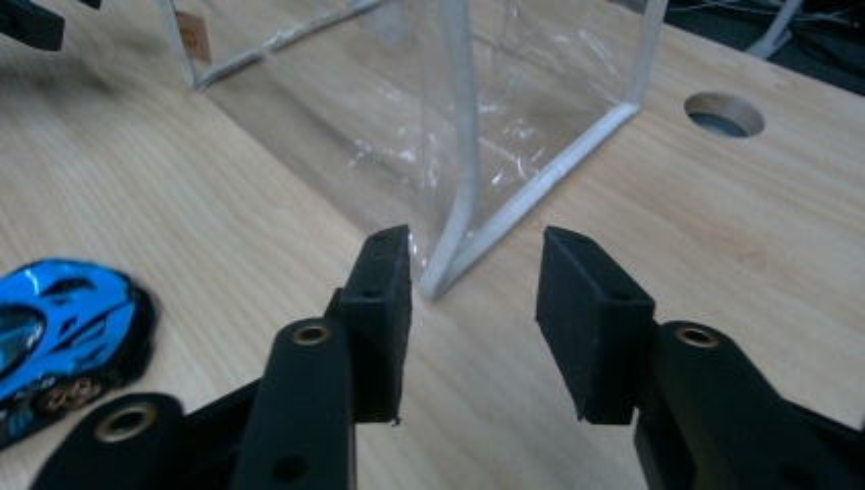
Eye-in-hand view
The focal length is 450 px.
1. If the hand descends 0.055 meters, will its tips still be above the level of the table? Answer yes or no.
yes
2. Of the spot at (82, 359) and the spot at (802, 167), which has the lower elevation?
the spot at (802, 167)
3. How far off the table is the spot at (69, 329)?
0.021 meters
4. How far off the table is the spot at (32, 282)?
0.023 meters
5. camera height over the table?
0.183 meters
